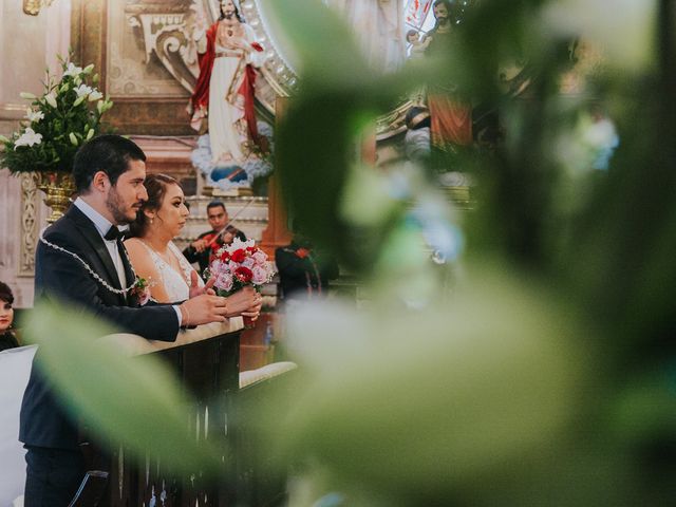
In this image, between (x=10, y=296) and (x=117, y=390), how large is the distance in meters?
3.84

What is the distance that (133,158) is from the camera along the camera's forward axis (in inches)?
100

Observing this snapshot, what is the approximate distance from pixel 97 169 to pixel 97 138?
0.13m

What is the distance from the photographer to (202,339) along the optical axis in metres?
2.34

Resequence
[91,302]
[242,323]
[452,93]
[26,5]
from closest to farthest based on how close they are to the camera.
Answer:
[452,93], [91,302], [242,323], [26,5]

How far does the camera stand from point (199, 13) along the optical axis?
805 centimetres

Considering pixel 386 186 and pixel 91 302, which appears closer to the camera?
pixel 386 186

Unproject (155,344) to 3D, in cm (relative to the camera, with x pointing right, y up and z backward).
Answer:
(-43, -21, -187)

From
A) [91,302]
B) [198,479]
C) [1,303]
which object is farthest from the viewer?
[1,303]

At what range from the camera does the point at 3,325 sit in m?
3.71

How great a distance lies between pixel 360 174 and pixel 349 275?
1.1 inches

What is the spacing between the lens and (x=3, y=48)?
8.36 metres

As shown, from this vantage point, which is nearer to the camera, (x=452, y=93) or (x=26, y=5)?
(x=452, y=93)

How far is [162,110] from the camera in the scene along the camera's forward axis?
8.48 metres

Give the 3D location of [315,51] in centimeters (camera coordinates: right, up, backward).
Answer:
(-1, 5, -21)

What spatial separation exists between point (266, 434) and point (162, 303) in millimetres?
2571

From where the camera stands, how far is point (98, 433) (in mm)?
273

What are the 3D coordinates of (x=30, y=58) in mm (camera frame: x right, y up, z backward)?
(-3245, 2054, -8414)

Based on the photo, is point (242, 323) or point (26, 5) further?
point (26, 5)

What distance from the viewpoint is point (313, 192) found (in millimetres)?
214

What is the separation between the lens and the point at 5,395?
2516mm

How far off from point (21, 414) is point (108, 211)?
2.08ft

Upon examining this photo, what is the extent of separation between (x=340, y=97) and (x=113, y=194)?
2296 mm
